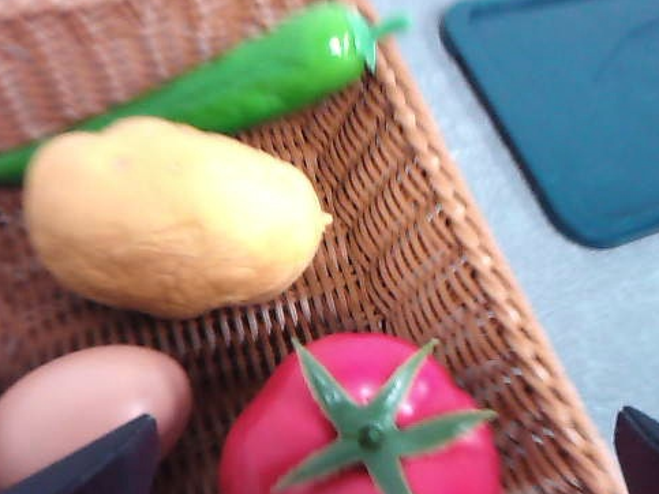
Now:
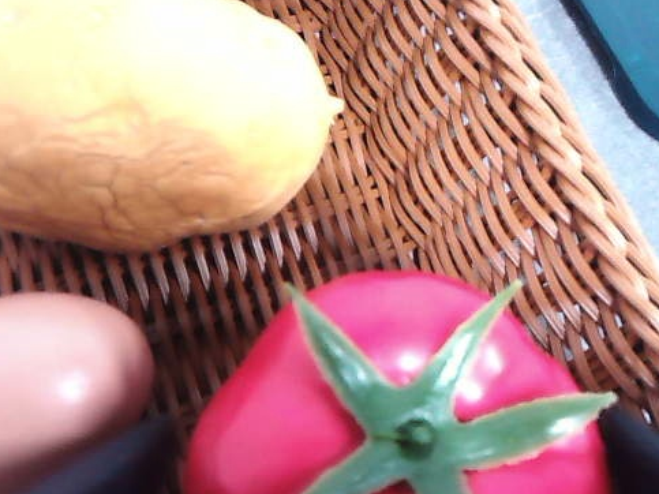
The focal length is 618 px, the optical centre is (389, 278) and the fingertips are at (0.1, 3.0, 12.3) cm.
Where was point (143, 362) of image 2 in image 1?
[188, 395]
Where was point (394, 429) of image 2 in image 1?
[356, 431]
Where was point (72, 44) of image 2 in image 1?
[159, 184]
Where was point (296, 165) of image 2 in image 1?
[298, 260]
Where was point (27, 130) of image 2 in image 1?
[127, 238]
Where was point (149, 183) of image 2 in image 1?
[200, 272]
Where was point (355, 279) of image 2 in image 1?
[335, 337]
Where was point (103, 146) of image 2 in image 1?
[174, 249]
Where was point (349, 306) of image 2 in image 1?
[331, 354]
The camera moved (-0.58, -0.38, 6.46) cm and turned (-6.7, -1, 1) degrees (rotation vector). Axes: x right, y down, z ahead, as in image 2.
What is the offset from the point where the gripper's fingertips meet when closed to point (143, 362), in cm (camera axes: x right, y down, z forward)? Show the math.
Same point in image 1: (188, 395)
Lens distortion: small
With the camera's turn undone = (188, 395) rotated by (6.7, 1, -1) degrees = (204, 324)
Disparity in x = 204 - 143 = 61 px
Pixels from centre = 204 - 389 = -185 px
Depth = (focal length * move right - pixels from centre * move ahead) / disparity = (618 * (-0.58) - (-185) * 6.46) / 61 = (-358.44 - (-1195.1)) / 61 = 836.66 / 61 = 13.7 cm
Right of the camera = (x - centre x) * depth / focal length = (143 - 389) * 13.7 / 618 = -5.5 cm
Down from the camera = (y - centre y) * depth / focal length = (362 - 278) * 13.7 / 618 = 1.9 cm
Offset = (right, down, depth) - fingertips = (-5.5, 1.9, 13.7) - (0.1, 3.0, 12.3) = (-5.6, -1.1, 1.4) cm
Would closing now pinch that exact spot? no
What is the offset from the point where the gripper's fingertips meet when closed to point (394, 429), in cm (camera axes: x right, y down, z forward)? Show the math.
Same point in image 1: (356, 431)
Lens distortion: small
With the camera's turn undone = (356, 431) rotated by (6.7, 1, -1) degrees = (369, 356)
Disparity in y = 356 - 429 = -73 px
Pixels from centre = 356 - 278 = 78 px
Depth = (focal length * move down - pixels from centre * move ahead) / disparity = (618 * (-0.38) - 78 * 6.46) / (-73) = (-234.84 - 503.88) / (-73) = -738.72 / (-73) = 10.1 cm
Right of the camera = (x - centre x) * depth / focal length = (394 - 389) * 10.1 / 618 = 0.1 cm
Down from the camera = (y - centre y) * depth / focal length = (429 - 278) * 10.1 / 618 = 2.5 cm
Offset = (right, down, depth) - fingertips = (0.1, 2.5, 10.1) - (0.1, 3.0, 12.3) = (0.0, -0.5, -2.2) cm
Would closing now pinch that exact spot? maybe
